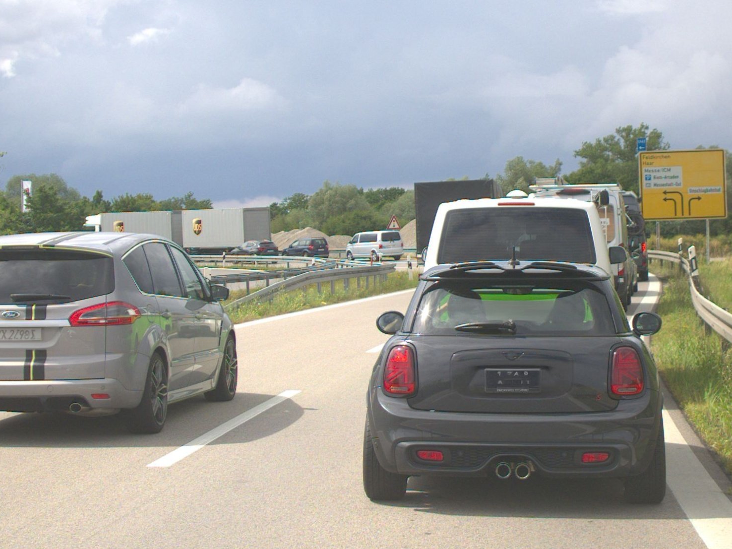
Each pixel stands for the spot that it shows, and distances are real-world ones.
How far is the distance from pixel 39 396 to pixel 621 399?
4834 mm

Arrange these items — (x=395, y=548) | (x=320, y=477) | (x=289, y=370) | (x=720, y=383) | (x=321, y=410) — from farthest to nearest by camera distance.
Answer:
1. (x=289, y=370)
2. (x=720, y=383)
3. (x=321, y=410)
4. (x=320, y=477)
5. (x=395, y=548)

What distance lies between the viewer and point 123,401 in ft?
41.0

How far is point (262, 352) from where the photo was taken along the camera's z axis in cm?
2369

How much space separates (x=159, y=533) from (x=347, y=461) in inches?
118

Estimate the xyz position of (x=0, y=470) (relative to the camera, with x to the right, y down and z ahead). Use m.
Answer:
(-2.50, 1.34, 11.62)

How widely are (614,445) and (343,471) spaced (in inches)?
104

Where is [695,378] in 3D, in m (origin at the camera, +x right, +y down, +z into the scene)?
(3.42, 1.07, 17.70)

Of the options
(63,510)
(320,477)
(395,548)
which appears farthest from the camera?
(320,477)

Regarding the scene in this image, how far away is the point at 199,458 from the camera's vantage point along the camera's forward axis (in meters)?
12.2

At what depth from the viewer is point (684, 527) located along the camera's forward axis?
9220 mm

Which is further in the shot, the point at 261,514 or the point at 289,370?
the point at 289,370

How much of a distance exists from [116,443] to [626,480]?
16.6ft

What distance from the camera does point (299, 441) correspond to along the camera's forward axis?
13.1 metres

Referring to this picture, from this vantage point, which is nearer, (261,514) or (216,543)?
(216,543)

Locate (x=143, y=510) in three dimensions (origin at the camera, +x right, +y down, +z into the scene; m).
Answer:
(-1.28, 1.35, 9.79)

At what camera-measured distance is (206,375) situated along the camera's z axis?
584 inches

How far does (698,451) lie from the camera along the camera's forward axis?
12.5 metres

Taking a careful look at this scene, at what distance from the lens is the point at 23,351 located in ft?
40.3

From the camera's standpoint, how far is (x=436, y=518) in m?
9.49

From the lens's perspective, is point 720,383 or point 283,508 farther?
point 720,383

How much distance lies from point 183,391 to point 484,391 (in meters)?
5.30

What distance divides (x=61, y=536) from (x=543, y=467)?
2.61 m
